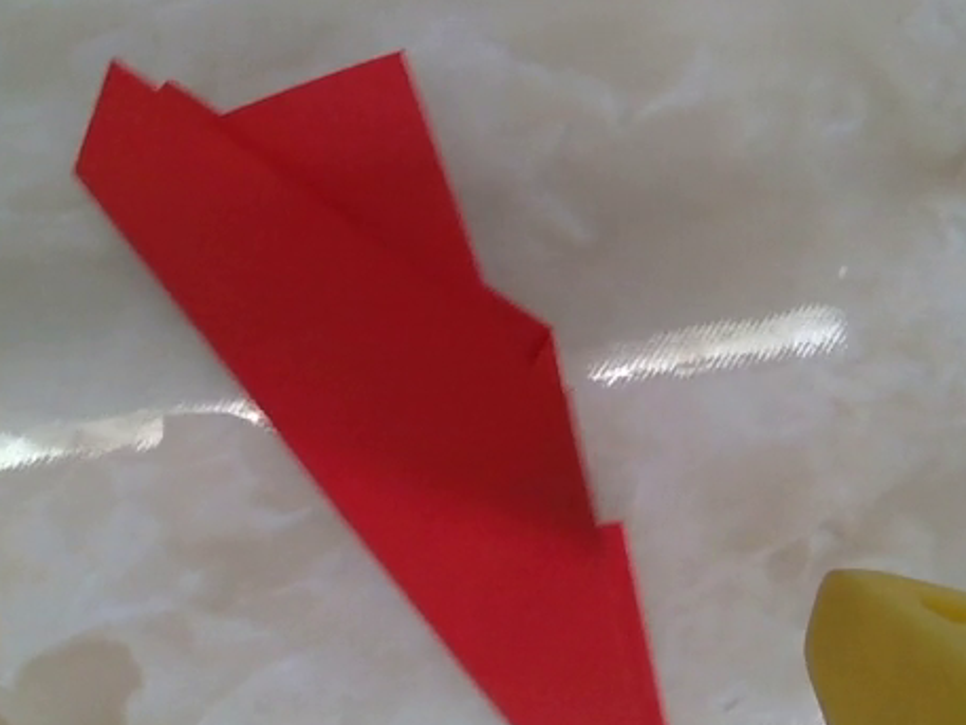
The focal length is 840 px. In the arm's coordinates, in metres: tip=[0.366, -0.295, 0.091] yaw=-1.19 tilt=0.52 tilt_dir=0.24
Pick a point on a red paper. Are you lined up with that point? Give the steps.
Red paper: at (292, 216)
Spot straight below the gripper: (369, 490)
Offset right in the picture ≈ -0.015 m
Offset up in the picture ≈ 0.056 m
Picture right, in the arm's axes = (cos(yaw), sin(yaw)) = (cos(-1.19), sin(-1.19)) = (0.372, -0.928)
Picture up, in the arm's axes = (-sin(yaw), cos(yaw)) = (0.928, 0.372)
Move = offset right × picture right + offset up × picture up = -0.015 × (0.372, -0.928) + 0.056 × (0.928, 0.372) = (0.046, 0.035) m
Goal = tip + move = (0.366, -0.295) + (0.046, 0.035) = (0.412, -0.260) m
Length of the move = √(0.046² + 0.035²) = 0.058 m
Lined up (within 0.02 m)? 0.058 ≥ 0.02, so no
